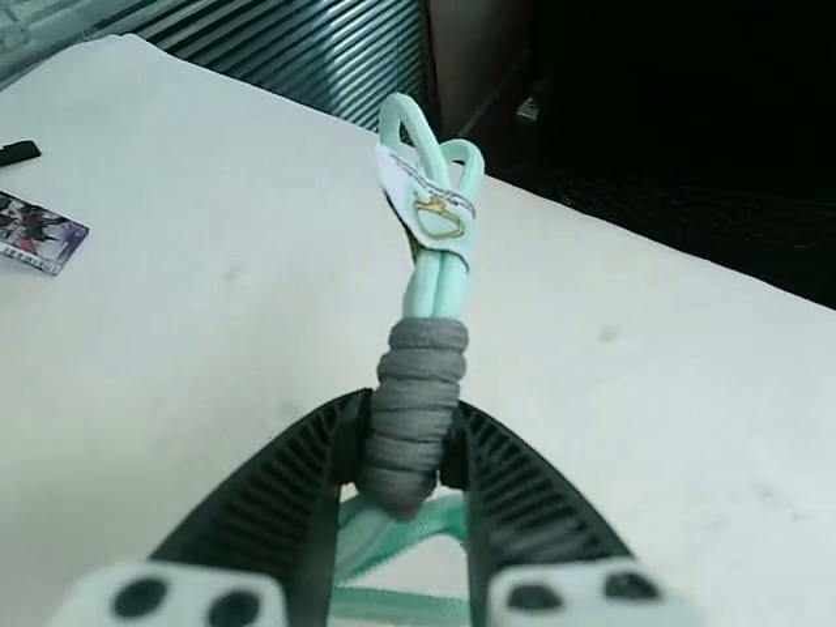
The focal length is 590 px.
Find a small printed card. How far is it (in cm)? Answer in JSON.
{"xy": [32, 235], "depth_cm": 42.0}
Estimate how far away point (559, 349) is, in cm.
38.8
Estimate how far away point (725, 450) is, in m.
0.352
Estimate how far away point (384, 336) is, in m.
0.391
